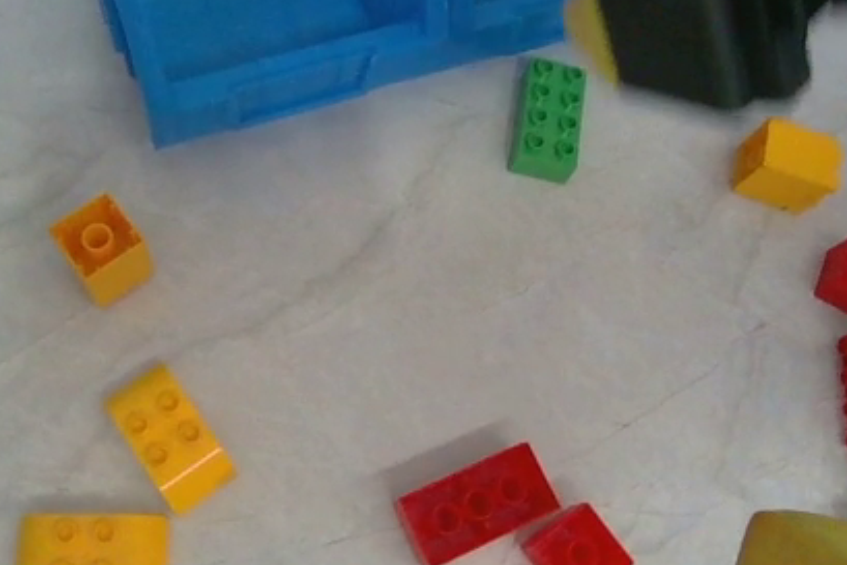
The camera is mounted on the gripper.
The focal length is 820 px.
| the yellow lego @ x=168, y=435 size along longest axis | 2 inches |
